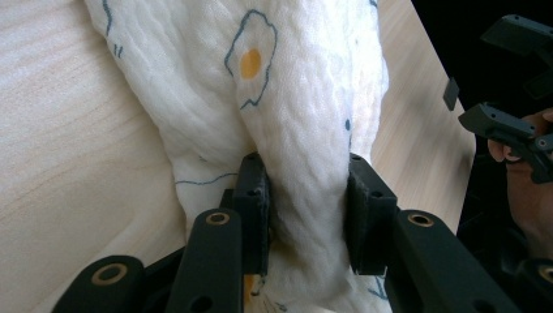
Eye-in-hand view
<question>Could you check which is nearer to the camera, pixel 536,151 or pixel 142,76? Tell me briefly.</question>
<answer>Pixel 142,76 is nearer the lens.</answer>
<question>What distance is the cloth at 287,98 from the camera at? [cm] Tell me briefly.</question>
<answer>The depth is 8.2 cm.</answer>
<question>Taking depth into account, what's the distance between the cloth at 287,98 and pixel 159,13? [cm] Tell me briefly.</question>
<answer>Looks like 5.2 cm.</answer>
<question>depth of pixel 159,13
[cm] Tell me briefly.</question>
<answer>9.2 cm, roughly.</answer>
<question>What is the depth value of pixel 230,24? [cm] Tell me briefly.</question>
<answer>9.3 cm, roughly.</answer>
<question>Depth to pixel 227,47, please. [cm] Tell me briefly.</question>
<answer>9.4 cm, roughly.</answer>
